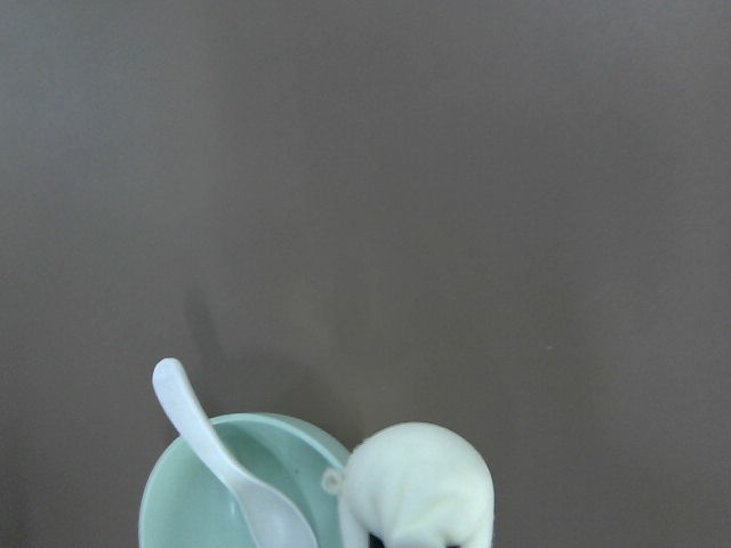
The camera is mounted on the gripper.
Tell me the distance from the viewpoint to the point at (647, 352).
25.3 centimeters

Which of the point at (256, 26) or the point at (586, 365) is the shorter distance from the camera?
the point at (586, 365)

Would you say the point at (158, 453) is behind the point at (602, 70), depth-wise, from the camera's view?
yes

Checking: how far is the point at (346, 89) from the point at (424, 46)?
4.9 centimeters

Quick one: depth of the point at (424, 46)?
28.8 centimeters

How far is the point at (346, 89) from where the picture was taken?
30.2 centimeters

